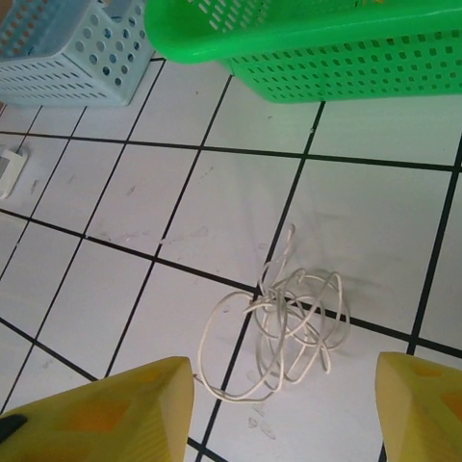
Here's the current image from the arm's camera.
Question: how much do i slide the jaws over and up or down so they're lined up on the green basket at 435,31
Use centimeters. Just the number. Count right and down as positive.
Answer: +6.2, -7.8

Question: Camera-to-green basket at 435,31 range in centimeters? Just the number.
Answer: 15.1

Question: How far in front of the end effector tip, along its axis, is the light blue basket at 72,52 in centimeters? Just the number.
Answer: 29.4

Question: Is the gripper more to the left than the light blue basket at 72,52 is? Yes or no?
Answer: No

